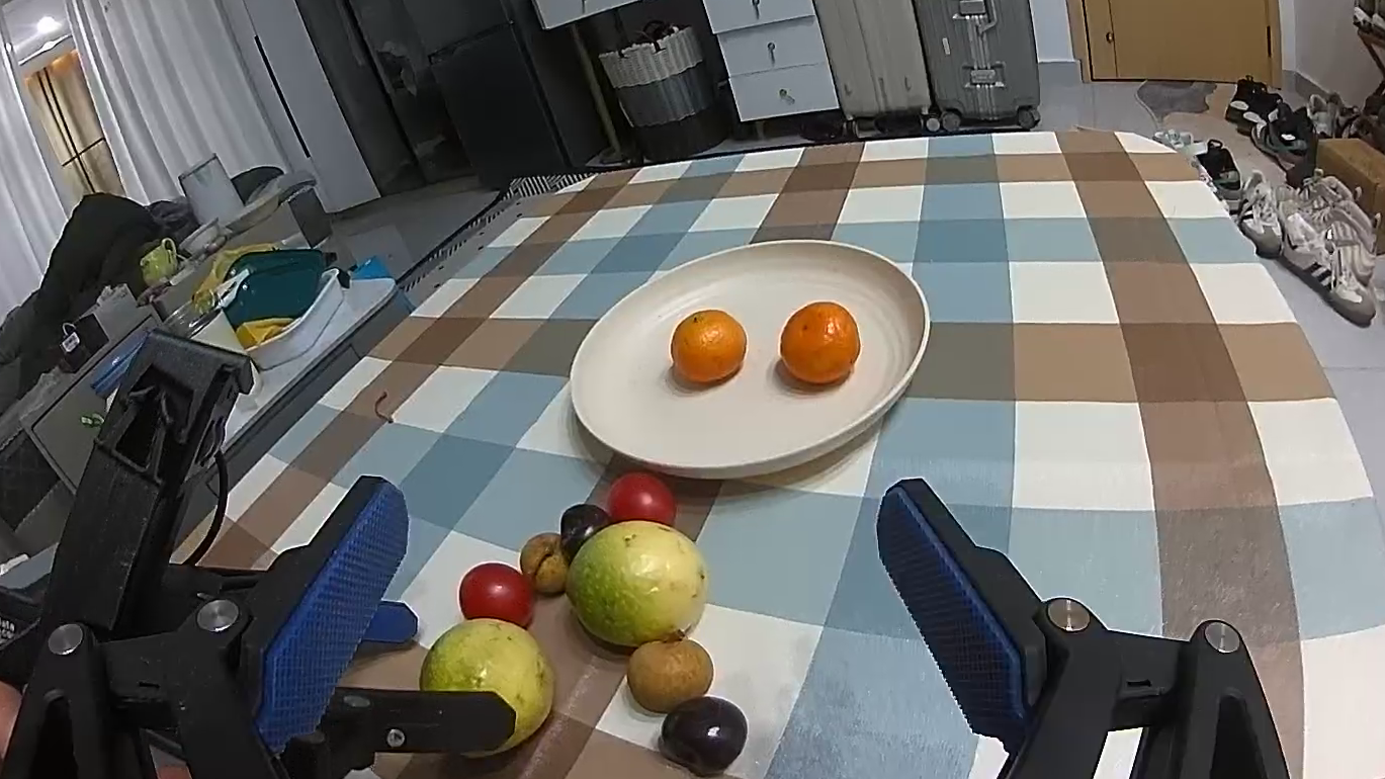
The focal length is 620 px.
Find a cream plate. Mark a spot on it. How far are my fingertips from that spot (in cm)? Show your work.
Where the fingertips would meet: pixel (649, 491), depth ≈ 12.9 cm
Cream plate: pixel (615, 409), depth ≈ 34.5 cm
Ahead = object depth - fingertip depth = 34.5 - 12.9 = 21.6 cm
Right of the fingertips ≈ -1.7 cm
Down from the fingertips ≈ 1.3 cm
Distance = √(ahead² + right² + down²) = √(21.6² + (-1.7)² + 1.3²) = 21.7 cm
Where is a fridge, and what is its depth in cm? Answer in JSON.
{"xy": [463, 4], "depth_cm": 230.6}
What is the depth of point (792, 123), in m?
2.14
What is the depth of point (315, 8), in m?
2.86
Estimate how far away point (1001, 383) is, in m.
0.28
